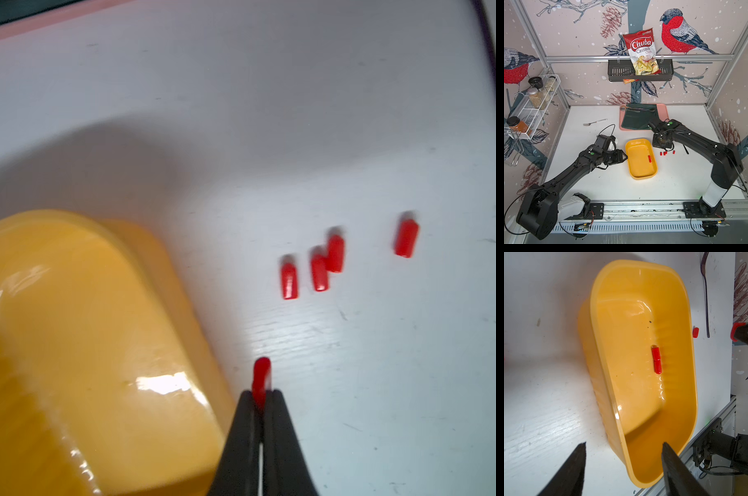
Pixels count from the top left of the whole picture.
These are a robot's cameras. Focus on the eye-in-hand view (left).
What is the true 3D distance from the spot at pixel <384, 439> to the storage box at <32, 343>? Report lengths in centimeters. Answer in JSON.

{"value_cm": 27.9}

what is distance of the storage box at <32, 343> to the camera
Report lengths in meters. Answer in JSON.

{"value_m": 0.209}

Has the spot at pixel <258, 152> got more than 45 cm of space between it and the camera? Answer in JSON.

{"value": false}

